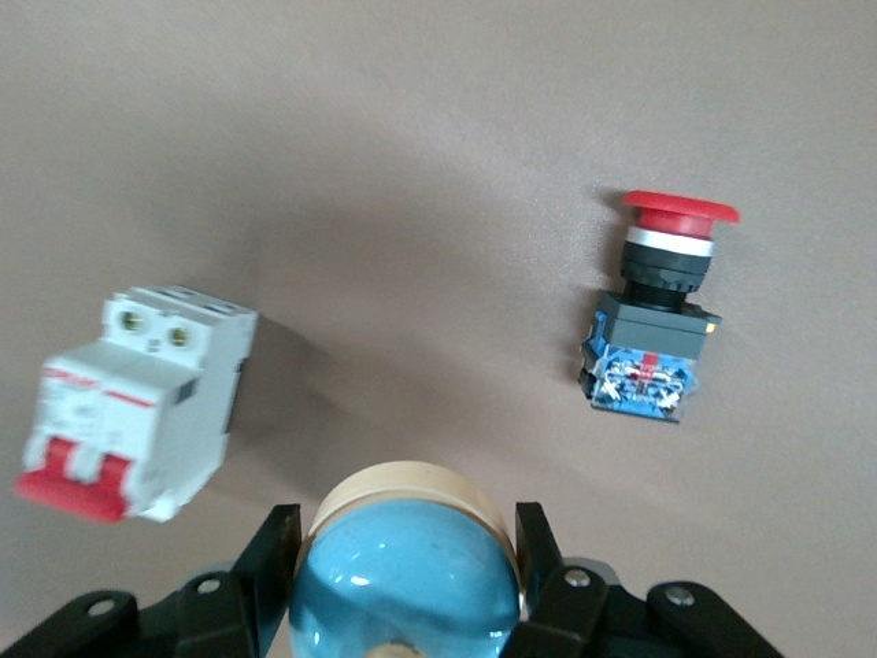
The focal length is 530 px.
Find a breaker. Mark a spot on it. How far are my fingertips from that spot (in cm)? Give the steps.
Where the fingertips would meet: pixel (406, 524), depth ≈ 16.4 cm
Breaker: pixel (129, 435), depth ≈ 15.9 cm
Forward = object depth - fingertip depth = 15.9 - 16.4 = -0.5 cm
Right of the fingertips ≈ -8.4 cm
Down from the fingertips ≈ -2.8 cm
Straight-line distance = √(forward² + right² + down²) = √((-0.5)² + (-8.4)² + (-2.8)²) = 8.9 cm
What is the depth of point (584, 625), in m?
0.093
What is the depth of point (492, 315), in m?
0.212
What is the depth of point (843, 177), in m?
0.194
